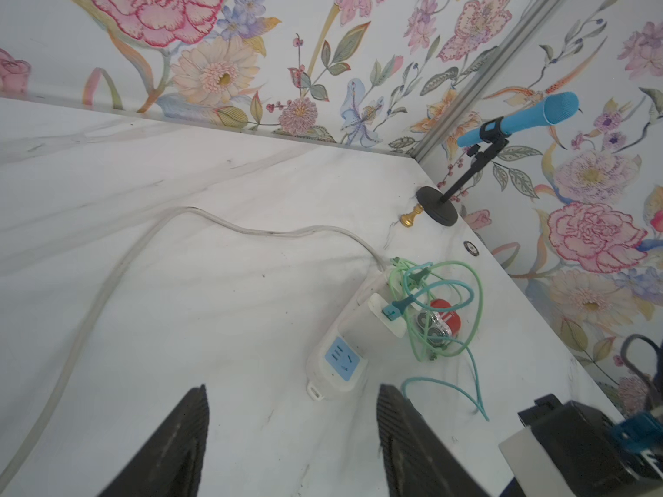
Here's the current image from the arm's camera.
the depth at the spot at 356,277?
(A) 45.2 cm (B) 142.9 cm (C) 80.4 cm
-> A
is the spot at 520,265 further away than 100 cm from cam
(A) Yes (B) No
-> B
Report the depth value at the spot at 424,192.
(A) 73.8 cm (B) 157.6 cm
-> A
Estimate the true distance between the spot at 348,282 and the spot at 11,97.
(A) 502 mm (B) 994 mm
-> A
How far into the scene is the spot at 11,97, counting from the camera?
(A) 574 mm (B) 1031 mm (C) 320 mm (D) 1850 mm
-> C
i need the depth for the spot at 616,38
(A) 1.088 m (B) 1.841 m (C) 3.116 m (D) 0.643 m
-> D
